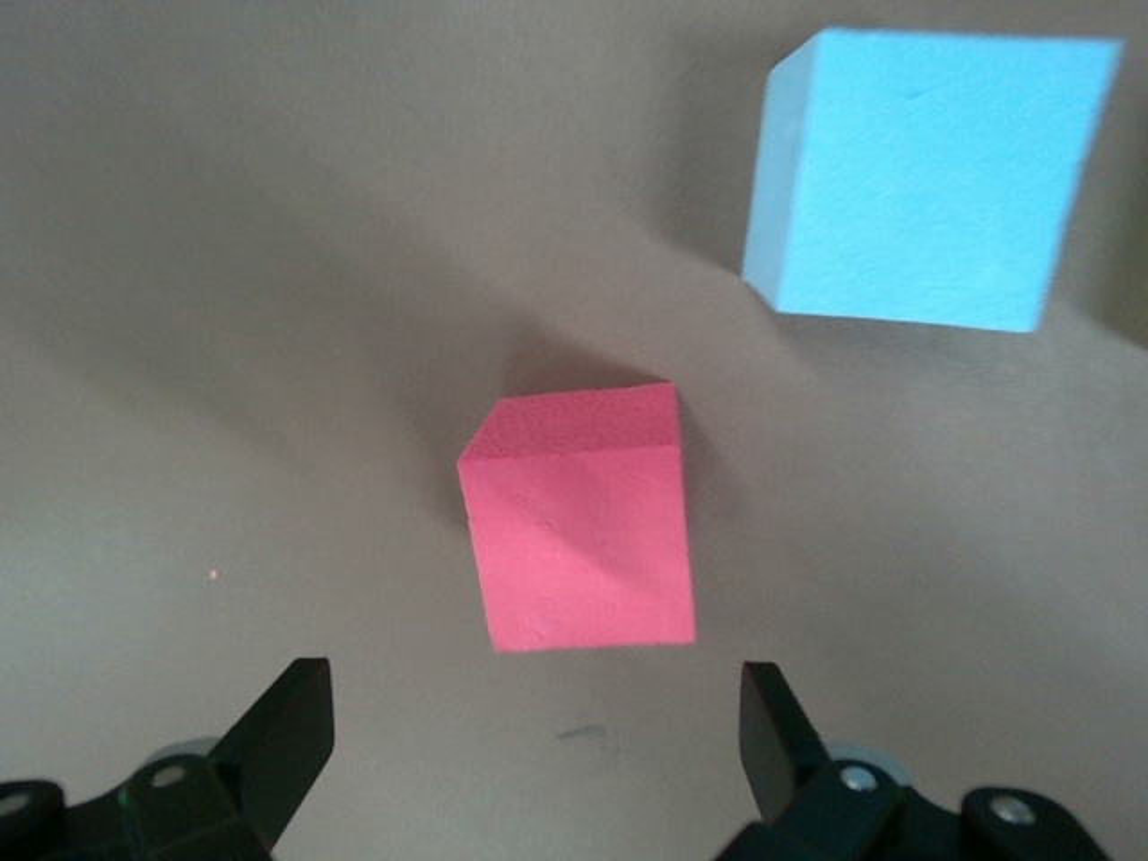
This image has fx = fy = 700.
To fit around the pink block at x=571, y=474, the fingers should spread 5.9 cm.
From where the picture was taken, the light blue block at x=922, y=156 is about 14.8 cm away.
